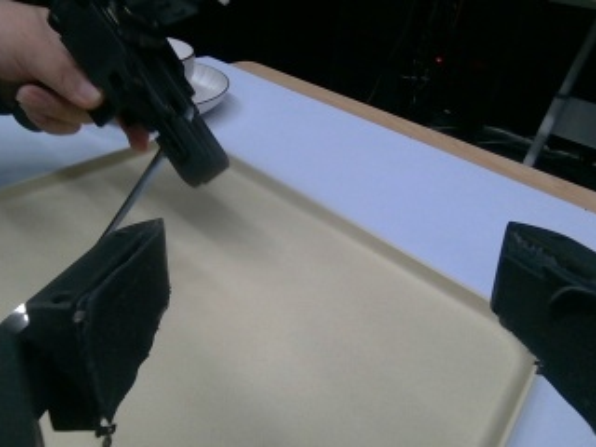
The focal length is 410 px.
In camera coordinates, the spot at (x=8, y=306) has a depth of 10 inches.
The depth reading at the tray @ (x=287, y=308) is 11 inches.
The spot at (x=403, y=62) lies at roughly 70 inches from the camera.
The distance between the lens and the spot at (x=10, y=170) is 14 inches.
